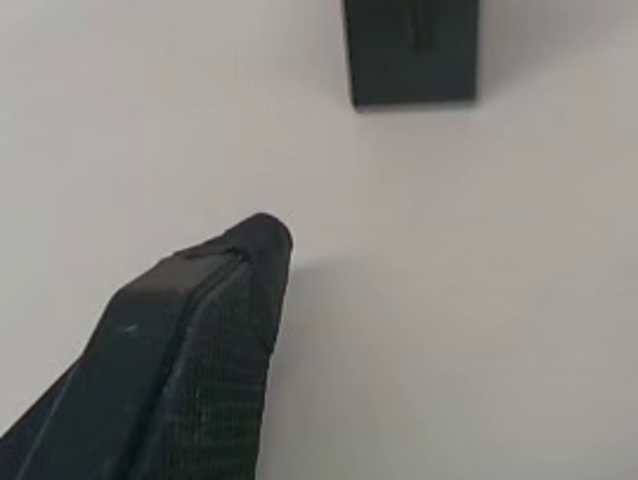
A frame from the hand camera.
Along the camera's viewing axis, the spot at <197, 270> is 9cm out.
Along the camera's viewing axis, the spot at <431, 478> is 10cm out.
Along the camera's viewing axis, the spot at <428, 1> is 13cm out.
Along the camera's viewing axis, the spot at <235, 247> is 10cm out.
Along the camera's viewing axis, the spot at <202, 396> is 8cm out.
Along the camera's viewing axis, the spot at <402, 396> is 10cm out.
